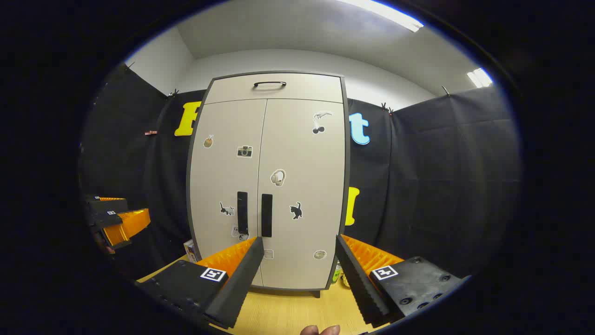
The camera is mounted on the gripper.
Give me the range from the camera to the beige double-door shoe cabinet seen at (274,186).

approx. 42.7 centimetres

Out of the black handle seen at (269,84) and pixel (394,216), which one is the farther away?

pixel (394,216)

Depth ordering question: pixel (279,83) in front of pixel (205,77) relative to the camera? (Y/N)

Y

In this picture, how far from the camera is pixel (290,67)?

approx. 121.6 centimetres

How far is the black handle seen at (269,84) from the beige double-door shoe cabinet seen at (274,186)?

approx. 42.3 centimetres

